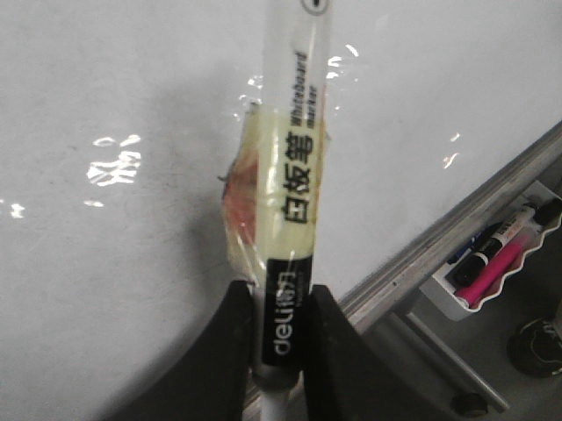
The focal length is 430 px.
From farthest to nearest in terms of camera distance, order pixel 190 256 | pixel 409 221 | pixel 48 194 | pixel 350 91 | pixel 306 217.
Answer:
pixel 409 221 → pixel 350 91 → pixel 190 256 → pixel 48 194 → pixel 306 217

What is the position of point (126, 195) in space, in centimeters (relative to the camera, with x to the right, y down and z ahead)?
(-4.7, 0.1, 13.1)

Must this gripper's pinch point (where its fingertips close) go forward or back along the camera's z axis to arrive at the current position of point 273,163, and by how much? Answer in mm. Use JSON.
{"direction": "back", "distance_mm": 22}

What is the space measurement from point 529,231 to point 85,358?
461 millimetres

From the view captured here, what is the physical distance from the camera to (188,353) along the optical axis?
0.262ft

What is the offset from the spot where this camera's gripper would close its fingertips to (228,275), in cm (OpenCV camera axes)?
(-1.8, -0.4, 3.7)

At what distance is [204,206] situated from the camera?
5.69 inches

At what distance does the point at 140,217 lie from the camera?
13.4 cm

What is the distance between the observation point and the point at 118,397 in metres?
0.136

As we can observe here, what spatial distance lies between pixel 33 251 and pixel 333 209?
105 millimetres

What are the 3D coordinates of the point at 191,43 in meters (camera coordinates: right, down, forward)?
(-0.028, -0.047, 0.137)

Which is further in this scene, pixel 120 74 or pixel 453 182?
pixel 453 182

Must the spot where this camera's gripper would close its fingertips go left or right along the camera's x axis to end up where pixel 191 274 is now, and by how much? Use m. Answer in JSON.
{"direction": "left", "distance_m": 0.030}

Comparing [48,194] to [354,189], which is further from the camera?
[354,189]

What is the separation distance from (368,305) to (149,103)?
0.122m

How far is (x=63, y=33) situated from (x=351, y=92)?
0.342 feet

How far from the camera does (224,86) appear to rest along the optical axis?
0.474 feet

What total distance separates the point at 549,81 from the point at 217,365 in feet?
0.877

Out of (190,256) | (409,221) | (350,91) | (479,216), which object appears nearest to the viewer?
(190,256)

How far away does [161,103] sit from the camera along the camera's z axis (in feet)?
0.438

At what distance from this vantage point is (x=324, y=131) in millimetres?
97

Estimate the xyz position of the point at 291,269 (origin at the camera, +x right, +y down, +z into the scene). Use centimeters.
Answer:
(0.2, 1.7, 9.8)

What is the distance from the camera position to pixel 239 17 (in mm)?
145

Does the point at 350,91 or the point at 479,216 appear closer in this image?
the point at 350,91

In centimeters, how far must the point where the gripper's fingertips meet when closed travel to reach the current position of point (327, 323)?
2.8

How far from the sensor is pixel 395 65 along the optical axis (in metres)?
0.187

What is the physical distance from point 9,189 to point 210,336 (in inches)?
2.78
